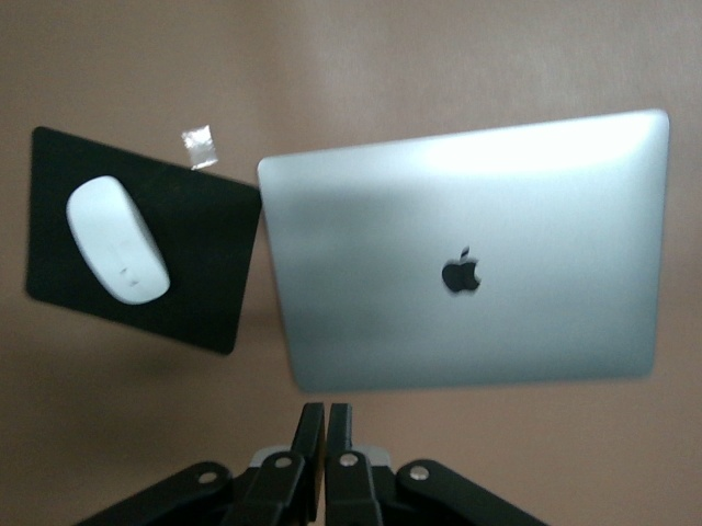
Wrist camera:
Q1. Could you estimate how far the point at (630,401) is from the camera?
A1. It's about 364 mm away.

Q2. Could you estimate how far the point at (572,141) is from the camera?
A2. It's about 310 mm away.

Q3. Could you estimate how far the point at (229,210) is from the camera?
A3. It's about 359 mm away.

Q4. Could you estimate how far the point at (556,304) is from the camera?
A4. It's about 342 mm away.

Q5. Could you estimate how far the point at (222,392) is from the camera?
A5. It's about 409 mm away.

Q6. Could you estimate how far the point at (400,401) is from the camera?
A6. It's about 390 mm away.

